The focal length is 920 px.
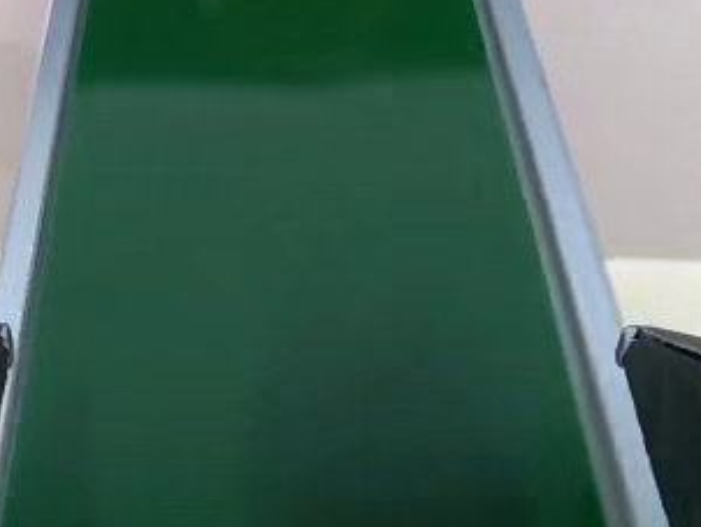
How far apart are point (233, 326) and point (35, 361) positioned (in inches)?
1.13

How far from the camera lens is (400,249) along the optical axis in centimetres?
13.9

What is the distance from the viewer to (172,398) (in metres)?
0.12

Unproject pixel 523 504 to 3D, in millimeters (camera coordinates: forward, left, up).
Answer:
(115, -21, -30)

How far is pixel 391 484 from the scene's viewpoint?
117 millimetres

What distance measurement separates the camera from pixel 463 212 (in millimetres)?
143

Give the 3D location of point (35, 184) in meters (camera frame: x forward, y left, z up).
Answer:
(0.147, 0.052, 0.013)

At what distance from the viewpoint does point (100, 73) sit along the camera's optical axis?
6.37 inches

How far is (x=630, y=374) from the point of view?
106 millimetres

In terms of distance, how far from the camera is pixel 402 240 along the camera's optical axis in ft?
0.46

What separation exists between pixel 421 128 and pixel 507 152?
0.050 feet

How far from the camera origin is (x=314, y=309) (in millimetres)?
133

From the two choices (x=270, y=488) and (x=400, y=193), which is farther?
(x=400, y=193)

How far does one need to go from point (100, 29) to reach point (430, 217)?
77 millimetres

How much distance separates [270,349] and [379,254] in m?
0.02

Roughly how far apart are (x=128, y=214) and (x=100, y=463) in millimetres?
43

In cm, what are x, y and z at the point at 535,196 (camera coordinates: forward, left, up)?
(14.5, -2.8, 1.0)

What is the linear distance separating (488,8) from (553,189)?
0.04 metres

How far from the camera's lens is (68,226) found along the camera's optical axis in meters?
0.14
